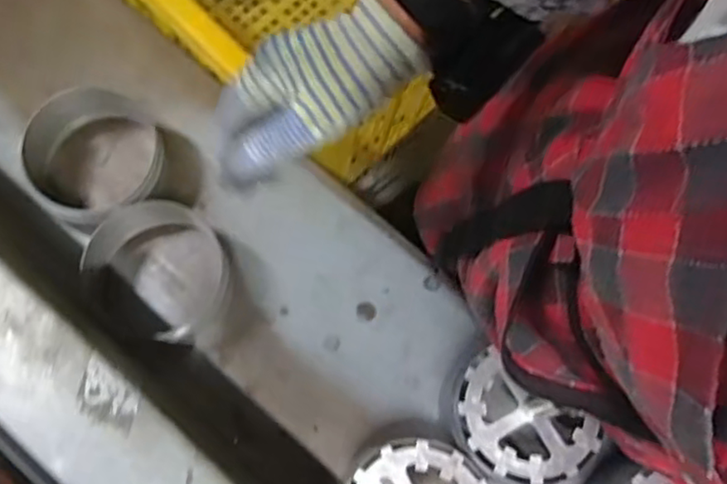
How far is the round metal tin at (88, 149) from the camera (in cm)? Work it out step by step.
Endpoints: (21, 159), (165, 159)
Physical size ≈ 14.7 cm
Size in pixels = 165 - 21 = 144 px
Focal length ≈ 640 px
Distance from the camera = focal length * physical size / size in pixels = 640 * 14.7 / 144 = 65.3 cm
